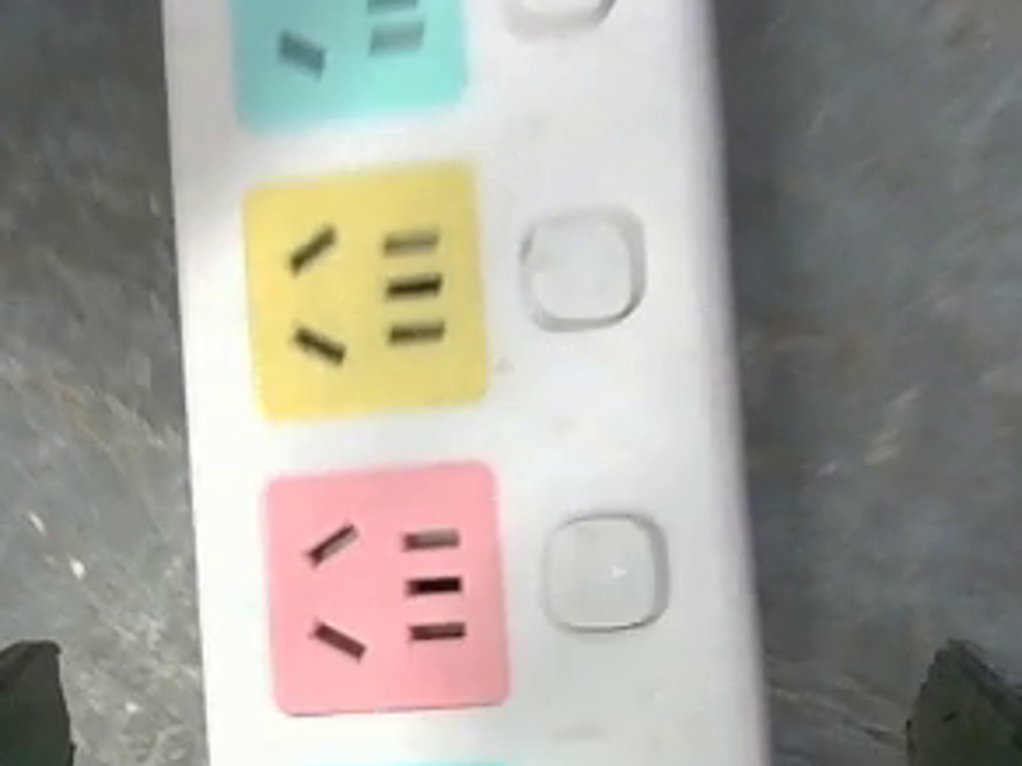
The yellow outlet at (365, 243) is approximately 34 millimetres in width.
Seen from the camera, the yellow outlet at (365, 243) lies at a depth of 213 millimetres.
